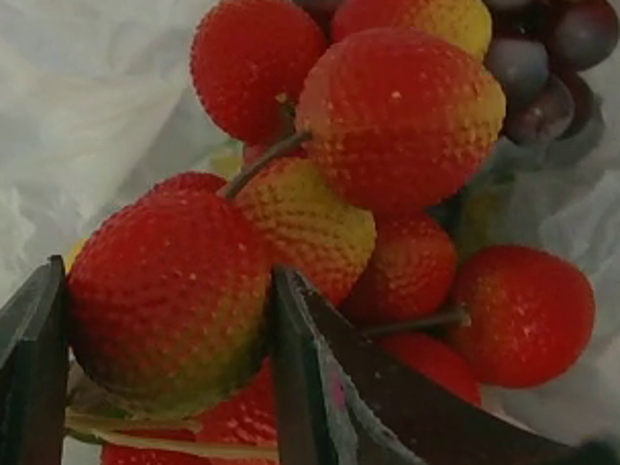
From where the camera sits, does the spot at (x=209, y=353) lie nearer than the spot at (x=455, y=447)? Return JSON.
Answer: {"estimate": false}
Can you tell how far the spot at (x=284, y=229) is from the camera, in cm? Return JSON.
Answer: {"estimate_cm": 16.8}
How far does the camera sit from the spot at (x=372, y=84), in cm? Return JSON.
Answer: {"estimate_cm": 16.2}
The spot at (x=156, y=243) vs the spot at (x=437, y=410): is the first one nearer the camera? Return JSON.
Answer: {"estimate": false}
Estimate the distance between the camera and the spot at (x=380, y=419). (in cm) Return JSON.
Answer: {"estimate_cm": 8.2}
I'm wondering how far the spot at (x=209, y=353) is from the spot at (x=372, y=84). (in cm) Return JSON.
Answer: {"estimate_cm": 6.5}
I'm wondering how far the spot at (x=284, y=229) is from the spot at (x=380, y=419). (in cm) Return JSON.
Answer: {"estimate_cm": 8.9}
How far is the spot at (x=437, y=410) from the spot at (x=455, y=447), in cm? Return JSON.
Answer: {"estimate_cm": 1.3}
